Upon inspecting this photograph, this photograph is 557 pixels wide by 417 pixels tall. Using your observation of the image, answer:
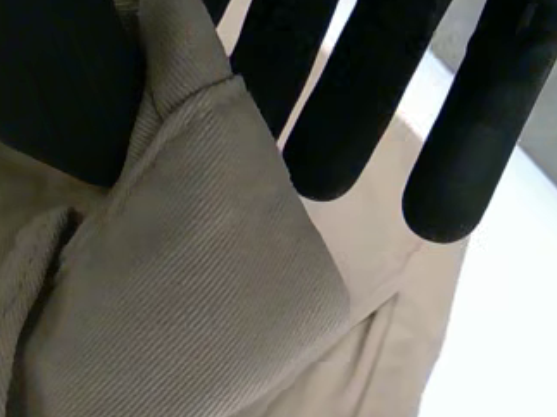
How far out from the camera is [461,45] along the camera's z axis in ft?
2.375

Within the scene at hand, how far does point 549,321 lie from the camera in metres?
0.489

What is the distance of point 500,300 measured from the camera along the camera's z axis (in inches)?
18.52

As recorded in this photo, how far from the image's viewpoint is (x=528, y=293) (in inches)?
19.58

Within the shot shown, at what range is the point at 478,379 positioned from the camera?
0.407m

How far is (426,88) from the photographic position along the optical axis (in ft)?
2.080
